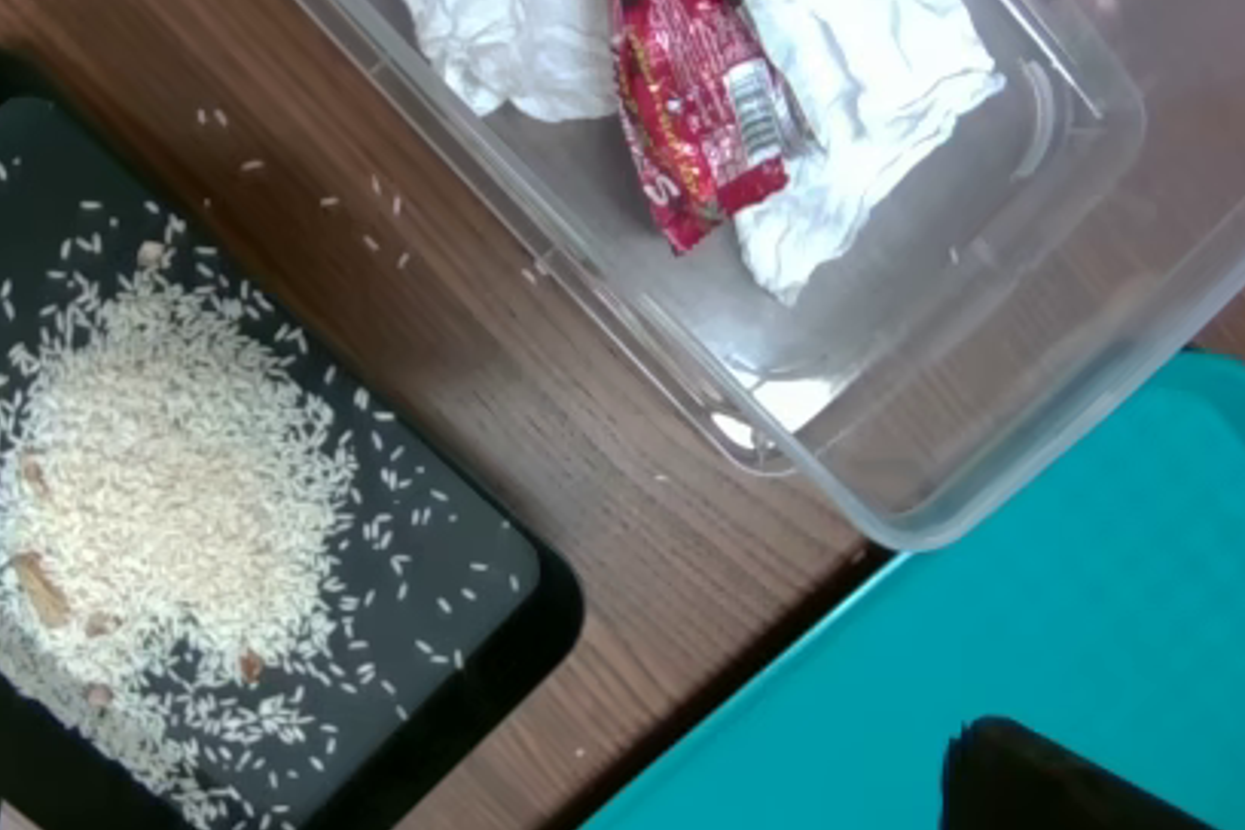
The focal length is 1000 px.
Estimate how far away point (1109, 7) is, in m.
0.323
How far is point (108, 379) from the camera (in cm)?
34.4
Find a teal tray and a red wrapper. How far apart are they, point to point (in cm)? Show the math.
Teal tray: at (1188, 614), depth ≈ 38.3 cm
Red wrapper: at (706, 114), depth ≈ 31.7 cm
Offset across the image ≈ 26.9 cm
Depth offset = 38.3 - 31.7 = 6.6 cm
Straight-line distance = sqrt(offset across the image^2 + depth offset^2) = sqrt(26.9^2 + 6.6^2) = 27.7 cm
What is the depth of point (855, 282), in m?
0.354
